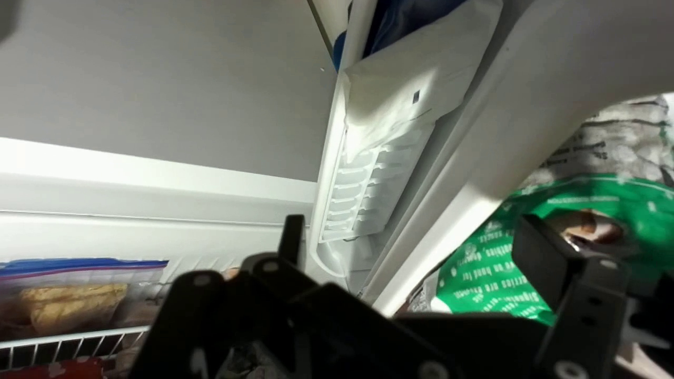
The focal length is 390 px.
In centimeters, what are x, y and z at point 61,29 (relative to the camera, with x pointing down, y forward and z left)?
(-24.6, 58.9, 42.3)

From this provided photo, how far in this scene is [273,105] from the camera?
77.7cm

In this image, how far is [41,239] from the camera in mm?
527

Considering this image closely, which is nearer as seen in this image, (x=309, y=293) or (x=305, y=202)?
(x=309, y=293)

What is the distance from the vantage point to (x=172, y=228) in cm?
60.1

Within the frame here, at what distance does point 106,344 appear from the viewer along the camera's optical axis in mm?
658

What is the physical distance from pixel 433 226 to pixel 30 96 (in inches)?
21.56

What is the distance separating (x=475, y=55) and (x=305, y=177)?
17.19 inches

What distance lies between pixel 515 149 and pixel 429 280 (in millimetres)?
105

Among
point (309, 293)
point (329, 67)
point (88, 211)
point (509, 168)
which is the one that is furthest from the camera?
point (329, 67)

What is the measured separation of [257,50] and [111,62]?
334 millimetres

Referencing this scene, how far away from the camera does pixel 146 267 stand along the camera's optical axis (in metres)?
0.67

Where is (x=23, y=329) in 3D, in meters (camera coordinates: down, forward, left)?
(0.224, 0.620, 0.506)

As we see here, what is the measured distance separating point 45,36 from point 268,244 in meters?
0.48

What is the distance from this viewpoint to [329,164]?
0.44 m

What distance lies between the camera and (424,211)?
0.743 feet

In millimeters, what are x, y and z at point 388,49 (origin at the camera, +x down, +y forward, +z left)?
(-100, 273, -35)

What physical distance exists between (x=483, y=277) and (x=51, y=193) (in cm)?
56.5

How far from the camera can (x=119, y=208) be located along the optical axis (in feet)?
1.85

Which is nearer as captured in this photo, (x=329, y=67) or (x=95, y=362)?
(x=95, y=362)

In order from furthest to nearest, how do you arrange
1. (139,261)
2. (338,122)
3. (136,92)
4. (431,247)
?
(139,261), (136,92), (338,122), (431,247)

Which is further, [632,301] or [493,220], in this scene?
[493,220]

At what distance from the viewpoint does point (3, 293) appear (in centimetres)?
58.6
